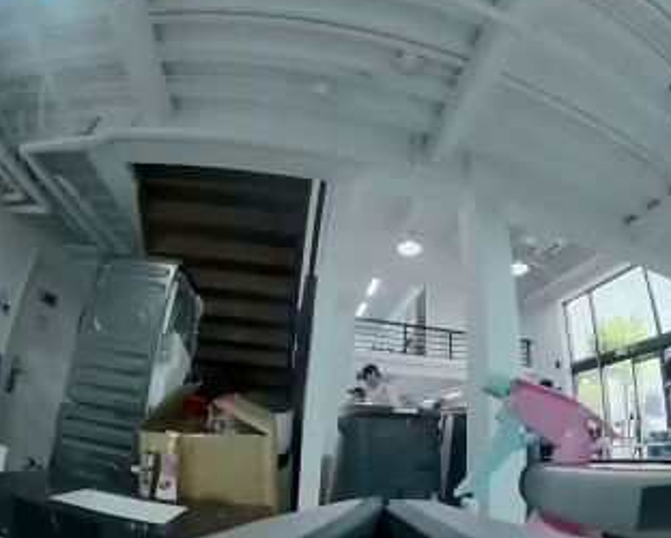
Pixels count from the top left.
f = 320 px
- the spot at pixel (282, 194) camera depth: 2.3 m
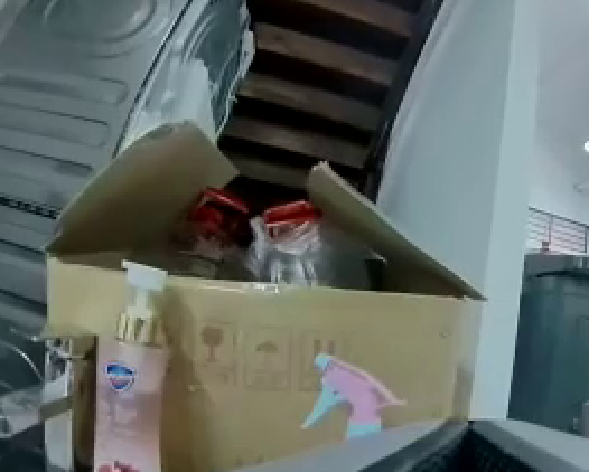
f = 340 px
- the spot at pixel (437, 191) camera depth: 1.1 m
